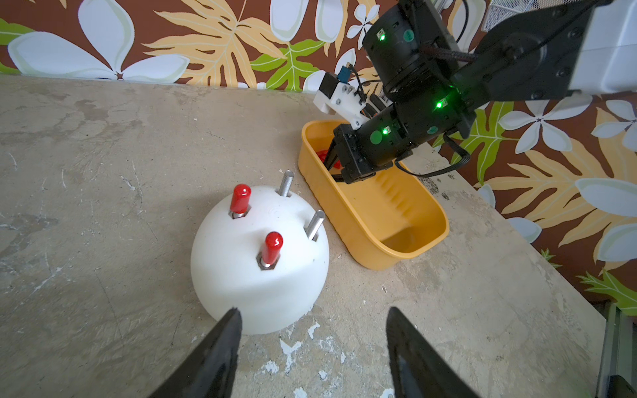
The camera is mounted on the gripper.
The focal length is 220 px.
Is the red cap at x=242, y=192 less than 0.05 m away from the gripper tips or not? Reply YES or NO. NO
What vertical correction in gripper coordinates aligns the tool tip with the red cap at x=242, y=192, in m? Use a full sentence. The gripper's vertical error to the red cap at x=242, y=192, expressed in its own frame, is 0.023 m up.
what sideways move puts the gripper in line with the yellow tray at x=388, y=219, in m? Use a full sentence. The lateral move that lines the hand up with the yellow tray at x=388, y=219 is 0.123 m right.
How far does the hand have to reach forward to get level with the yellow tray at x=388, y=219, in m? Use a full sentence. Projected onto the approach axis, the distance from the fingertips to the yellow tray at x=388, y=219 comes to 0.260 m.
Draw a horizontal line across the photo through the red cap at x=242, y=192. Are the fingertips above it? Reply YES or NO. NO.
